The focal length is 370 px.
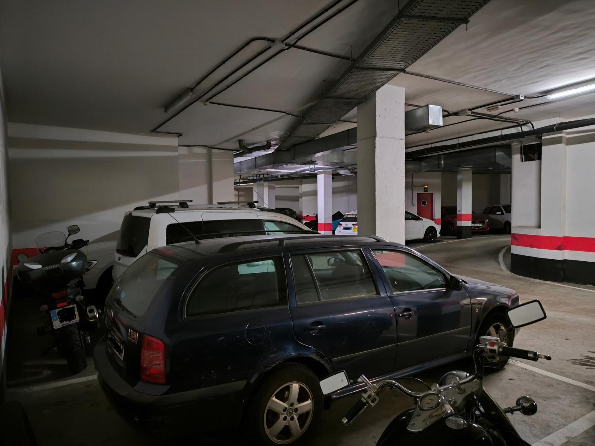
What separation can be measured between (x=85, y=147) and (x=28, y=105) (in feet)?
6.92

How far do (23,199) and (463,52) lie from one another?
8923mm

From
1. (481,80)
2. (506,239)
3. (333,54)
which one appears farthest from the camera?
(506,239)

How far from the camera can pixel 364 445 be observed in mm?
2619

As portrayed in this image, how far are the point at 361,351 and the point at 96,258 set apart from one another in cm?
529

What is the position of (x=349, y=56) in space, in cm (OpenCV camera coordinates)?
(67, -214, 484)

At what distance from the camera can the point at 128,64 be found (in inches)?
193

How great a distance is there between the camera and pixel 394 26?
12.1ft

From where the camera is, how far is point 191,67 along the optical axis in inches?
201

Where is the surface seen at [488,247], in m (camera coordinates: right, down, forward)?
(6.84, 0.88, 13.45)

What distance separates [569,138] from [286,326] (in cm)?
840

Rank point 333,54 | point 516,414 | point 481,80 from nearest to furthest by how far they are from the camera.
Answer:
point 516,414 → point 333,54 → point 481,80

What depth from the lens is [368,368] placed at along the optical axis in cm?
285

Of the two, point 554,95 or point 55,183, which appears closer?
point 554,95

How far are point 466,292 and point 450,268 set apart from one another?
6.57 meters

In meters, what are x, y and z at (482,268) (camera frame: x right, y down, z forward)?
(4.78, 1.18, 9.70)

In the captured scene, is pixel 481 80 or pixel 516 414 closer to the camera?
pixel 516 414

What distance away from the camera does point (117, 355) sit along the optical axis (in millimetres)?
2514

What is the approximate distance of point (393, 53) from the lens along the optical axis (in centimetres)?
432

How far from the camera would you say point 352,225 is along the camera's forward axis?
1403 cm

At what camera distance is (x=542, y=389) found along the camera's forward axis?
3443mm

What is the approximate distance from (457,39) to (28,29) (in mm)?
4706

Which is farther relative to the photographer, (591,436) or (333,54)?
(333,54)
